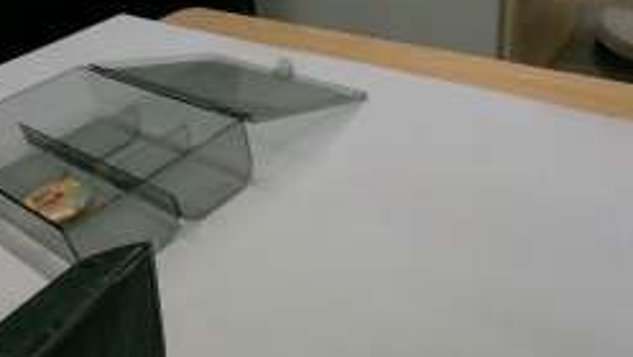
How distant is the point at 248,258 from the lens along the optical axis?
0.992ft

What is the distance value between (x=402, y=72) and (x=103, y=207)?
0.911 feet

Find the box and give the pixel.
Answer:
(93, 151)

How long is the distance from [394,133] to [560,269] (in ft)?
0.529

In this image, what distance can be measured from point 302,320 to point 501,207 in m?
0.131

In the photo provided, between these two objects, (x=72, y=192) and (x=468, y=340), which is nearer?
(x=468, y=340)

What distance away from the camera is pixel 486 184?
1.073ft

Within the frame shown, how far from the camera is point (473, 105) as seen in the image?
16.07 inches

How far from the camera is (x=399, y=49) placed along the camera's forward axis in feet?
1.824

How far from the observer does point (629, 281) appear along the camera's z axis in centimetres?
24.9

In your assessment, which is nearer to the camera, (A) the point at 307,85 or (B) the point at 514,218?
(B) the point at 514,218

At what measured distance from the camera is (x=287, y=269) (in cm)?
29.1

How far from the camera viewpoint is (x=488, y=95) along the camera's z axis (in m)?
0.418

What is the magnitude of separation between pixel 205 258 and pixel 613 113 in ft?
1.001

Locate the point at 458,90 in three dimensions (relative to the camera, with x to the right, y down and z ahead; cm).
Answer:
(11.1, -6.8, 43.1)

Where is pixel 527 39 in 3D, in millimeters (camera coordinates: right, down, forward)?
(600, -394, 1570)

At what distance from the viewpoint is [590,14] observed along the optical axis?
2023mm

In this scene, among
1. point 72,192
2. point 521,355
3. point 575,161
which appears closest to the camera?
point 521,355
